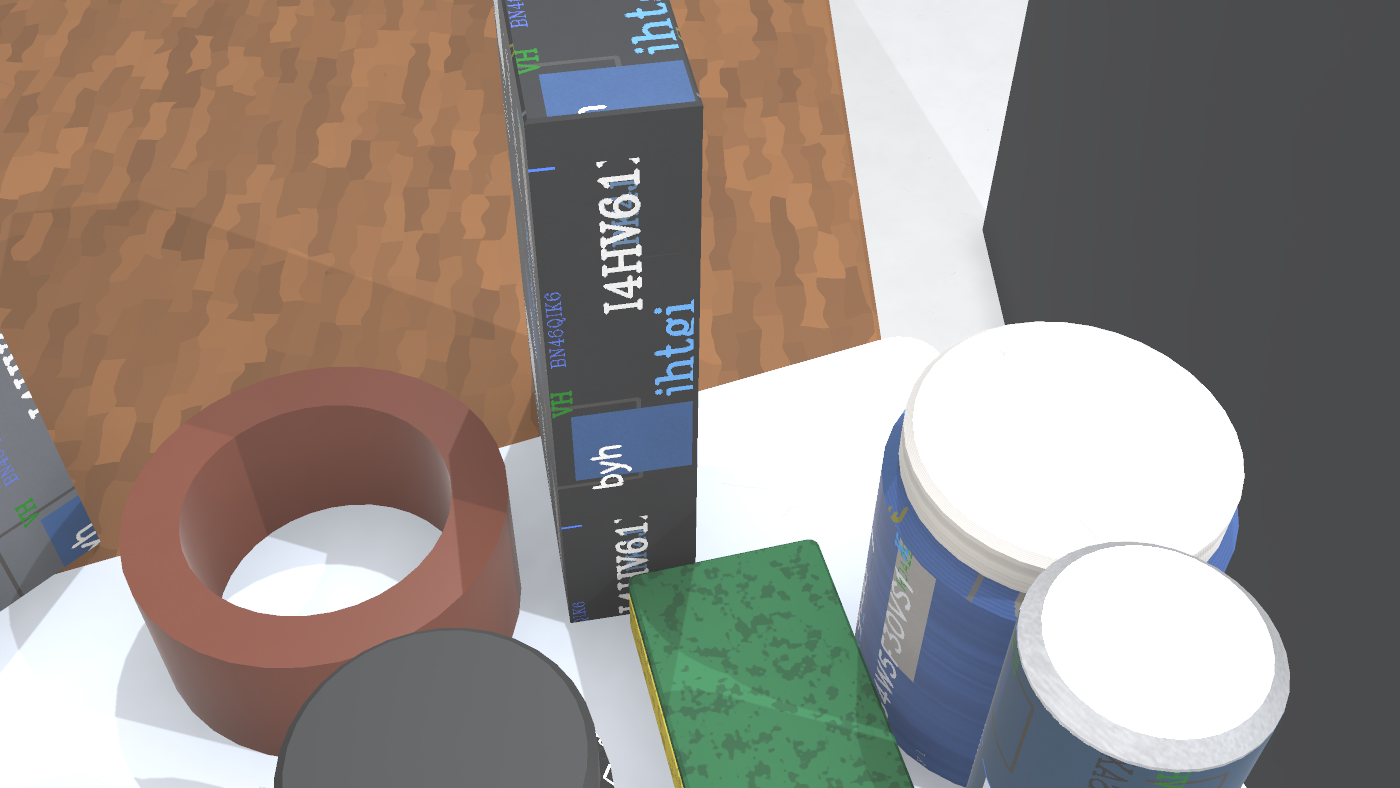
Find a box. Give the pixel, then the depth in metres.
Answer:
[609,278], 0.348 metres

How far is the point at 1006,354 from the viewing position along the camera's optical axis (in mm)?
379

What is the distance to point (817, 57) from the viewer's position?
0.65 meters

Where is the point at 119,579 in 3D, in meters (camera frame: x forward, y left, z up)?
(0.458, 0.180, -0.058)

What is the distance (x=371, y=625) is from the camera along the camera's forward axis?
0.39 meters

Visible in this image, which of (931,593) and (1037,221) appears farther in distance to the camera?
(1037,221)

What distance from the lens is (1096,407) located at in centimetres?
36.7

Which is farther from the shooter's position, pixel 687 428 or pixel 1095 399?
pixel 687 428

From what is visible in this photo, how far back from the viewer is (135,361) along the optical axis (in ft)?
1.71

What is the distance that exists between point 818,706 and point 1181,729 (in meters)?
0.14

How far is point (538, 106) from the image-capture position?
0.31 m

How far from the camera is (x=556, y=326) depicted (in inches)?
14.02

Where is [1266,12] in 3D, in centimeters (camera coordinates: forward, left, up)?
(102.5, -39.4, 26.5)

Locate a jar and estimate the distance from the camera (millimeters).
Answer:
[1019,498], 347 millimeters

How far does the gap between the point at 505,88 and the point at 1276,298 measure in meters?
0.77

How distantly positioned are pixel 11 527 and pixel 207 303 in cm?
13.1

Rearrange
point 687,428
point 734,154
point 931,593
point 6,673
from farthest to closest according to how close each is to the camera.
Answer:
point 734,154
point 6,673
point 687,428
point 931,593

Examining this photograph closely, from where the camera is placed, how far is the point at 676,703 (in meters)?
0.40

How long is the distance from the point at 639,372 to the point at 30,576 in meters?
0.21
